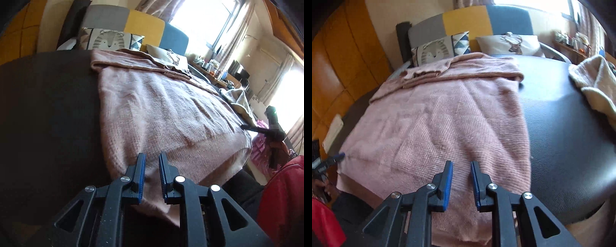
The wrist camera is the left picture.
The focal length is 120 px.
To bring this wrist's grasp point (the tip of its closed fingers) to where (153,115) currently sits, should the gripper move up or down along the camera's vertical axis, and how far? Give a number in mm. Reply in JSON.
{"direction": "up", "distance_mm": 52}

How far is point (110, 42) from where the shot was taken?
0.648 meters

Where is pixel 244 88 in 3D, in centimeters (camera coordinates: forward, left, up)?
(199.2, -225.5, 93.5)

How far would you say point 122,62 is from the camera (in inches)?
11.58

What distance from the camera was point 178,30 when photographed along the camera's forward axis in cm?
89.6

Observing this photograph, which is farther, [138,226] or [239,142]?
[239,142]

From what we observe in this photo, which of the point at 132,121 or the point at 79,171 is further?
the point at 132,121

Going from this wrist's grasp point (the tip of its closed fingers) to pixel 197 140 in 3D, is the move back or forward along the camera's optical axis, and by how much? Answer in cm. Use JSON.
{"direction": "forward", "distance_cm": 3.7}

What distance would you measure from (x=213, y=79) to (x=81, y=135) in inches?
63.77

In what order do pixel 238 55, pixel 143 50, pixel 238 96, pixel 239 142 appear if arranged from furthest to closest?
pixel 238 55 → pixel 143 50 → pixel 238 96 → pixel 239 142

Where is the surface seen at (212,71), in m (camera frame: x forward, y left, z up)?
(1.392, -0.918, 0.812)

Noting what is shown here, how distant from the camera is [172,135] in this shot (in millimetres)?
156

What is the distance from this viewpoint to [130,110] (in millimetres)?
160

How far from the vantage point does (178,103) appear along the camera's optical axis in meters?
0.234

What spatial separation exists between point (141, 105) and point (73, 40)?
837 mm

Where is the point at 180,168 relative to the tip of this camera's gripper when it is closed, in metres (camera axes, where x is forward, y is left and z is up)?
(-0.002, -0.037, -0.014)

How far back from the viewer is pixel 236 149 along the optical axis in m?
0.215

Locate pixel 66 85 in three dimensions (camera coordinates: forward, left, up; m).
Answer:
(0.179, 0.164, 0.083)

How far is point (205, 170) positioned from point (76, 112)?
0.201 metres

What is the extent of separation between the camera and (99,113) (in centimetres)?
16.4

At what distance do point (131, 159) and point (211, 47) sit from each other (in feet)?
7.169

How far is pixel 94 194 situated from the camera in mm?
61

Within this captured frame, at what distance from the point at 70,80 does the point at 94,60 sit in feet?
0.293

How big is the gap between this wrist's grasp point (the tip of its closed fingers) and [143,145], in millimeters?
16

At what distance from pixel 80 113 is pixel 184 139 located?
0.155 metres

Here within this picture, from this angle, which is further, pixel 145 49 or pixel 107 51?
pixel 145 49

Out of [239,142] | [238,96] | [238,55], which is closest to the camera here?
[239,142]
